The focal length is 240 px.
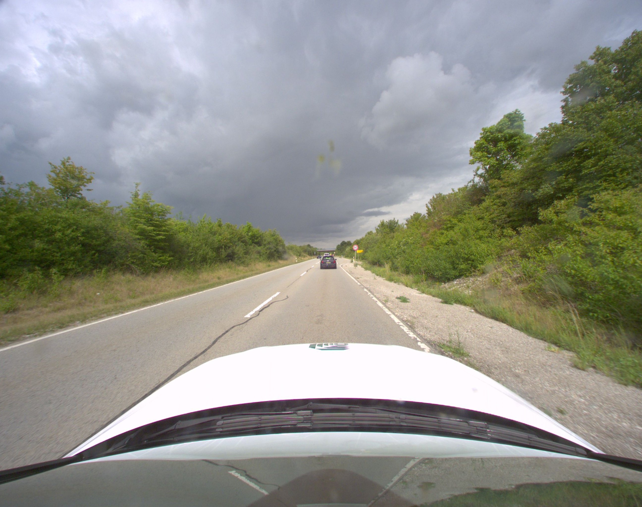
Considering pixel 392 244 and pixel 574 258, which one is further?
pixel 392 244

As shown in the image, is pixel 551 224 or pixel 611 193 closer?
pixel 611 193

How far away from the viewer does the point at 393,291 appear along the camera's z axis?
33.5 ft

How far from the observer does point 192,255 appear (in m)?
19.2

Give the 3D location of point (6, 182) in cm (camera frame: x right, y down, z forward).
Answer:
(-1148, -246, 864)

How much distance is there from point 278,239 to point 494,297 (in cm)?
4372

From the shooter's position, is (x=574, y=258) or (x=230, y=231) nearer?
(x=574, y=258)

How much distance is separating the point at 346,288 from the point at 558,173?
366 inches

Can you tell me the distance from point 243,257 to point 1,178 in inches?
840

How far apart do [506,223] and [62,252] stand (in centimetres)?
2001

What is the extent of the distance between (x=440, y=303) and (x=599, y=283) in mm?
3630

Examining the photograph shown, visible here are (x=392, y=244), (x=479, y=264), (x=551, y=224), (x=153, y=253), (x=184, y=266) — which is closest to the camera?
(x=551, y=224)

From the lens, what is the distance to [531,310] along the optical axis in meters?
5.88

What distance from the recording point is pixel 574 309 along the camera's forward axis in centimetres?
530

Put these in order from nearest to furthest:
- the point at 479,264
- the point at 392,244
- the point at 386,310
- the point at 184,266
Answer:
the point at 386,310, the point at 479,264, the point at 184,266, the point at 392,244

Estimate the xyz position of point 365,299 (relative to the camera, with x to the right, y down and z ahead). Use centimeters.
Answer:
(132, 155, 799)

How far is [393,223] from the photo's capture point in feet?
160

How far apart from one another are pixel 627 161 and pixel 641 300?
6286mm

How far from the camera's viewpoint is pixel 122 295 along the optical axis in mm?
10566

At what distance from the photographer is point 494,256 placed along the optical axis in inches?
374

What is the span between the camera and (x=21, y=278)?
27.5ft

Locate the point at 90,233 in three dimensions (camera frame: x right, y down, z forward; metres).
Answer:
(-10.98, -0.88, 11.24)

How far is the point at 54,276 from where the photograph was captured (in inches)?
341
